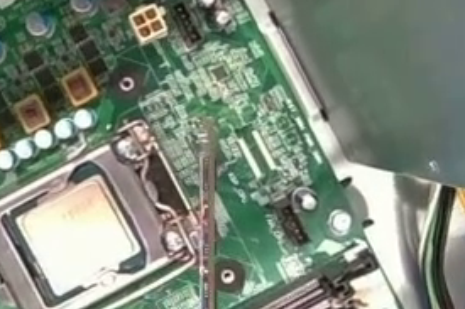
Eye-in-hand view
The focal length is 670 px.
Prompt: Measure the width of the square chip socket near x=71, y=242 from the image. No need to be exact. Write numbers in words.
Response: Five centimetres.

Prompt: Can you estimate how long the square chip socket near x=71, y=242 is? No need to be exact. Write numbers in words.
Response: Seven centimetres.

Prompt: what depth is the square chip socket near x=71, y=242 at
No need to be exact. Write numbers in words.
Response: Twenty-two centimetres.

